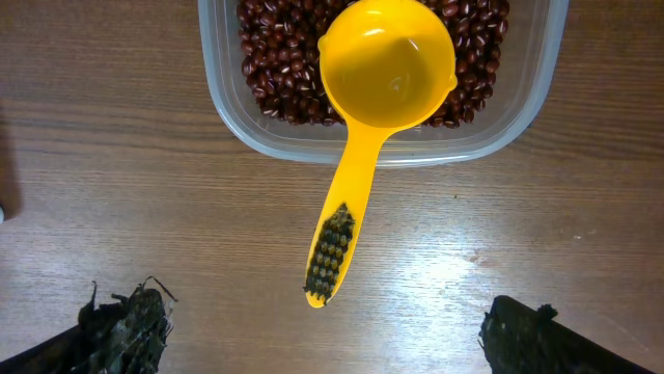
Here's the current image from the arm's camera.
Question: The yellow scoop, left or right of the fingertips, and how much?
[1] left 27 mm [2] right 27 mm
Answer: [2]

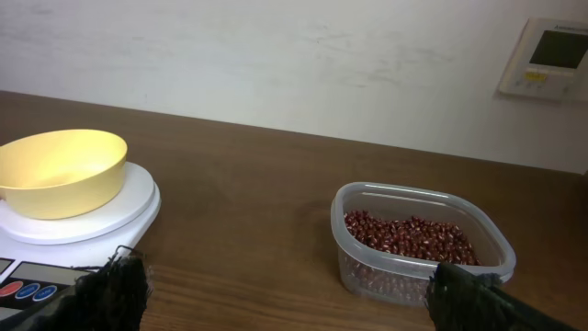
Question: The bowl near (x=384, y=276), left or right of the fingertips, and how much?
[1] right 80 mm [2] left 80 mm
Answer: [1]

